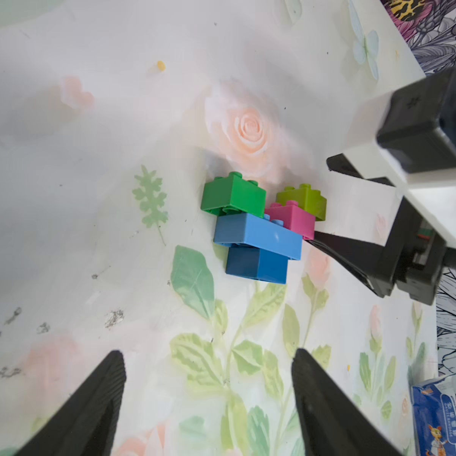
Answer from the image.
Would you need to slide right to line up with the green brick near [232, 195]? yes
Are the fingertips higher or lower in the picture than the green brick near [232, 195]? lower
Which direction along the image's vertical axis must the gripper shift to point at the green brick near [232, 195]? up
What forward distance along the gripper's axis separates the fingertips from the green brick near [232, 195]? 95mm
